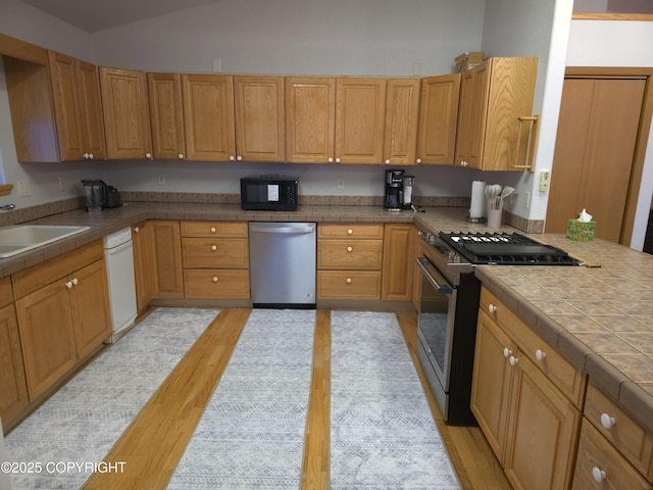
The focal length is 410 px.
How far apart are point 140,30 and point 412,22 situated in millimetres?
2560

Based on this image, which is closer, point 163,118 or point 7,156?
point 7,156

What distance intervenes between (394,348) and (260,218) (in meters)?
1.58

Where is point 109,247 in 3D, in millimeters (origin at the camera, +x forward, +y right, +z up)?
(3023, -1586, -19)

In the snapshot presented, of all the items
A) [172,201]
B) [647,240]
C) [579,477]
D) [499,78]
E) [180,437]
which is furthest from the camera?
[172,201]

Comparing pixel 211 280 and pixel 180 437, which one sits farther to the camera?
pixel 211 280

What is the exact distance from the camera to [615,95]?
3053 mm

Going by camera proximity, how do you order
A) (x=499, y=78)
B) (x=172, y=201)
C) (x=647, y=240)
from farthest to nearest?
(x=172, y=201), (x=647, y=240), (x=499, y=78)

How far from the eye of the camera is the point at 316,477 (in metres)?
1.90

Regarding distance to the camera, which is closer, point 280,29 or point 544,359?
point 544,359

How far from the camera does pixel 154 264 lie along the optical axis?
3756 millimetres

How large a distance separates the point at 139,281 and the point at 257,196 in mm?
1254

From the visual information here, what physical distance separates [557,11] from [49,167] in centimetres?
378

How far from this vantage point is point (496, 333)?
1.90 meters

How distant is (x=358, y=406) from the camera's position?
7.98 ft

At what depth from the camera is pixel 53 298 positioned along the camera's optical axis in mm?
2412

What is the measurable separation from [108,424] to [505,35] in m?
3.83

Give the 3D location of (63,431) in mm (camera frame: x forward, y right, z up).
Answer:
(2184, -1388, -984)

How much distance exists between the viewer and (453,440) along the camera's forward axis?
7.11ft

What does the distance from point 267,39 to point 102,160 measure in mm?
2014

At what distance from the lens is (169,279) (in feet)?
12.5

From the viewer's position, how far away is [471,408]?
2.22 metres

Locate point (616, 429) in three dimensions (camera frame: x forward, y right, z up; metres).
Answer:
(1.09, 0.76, -0.48)
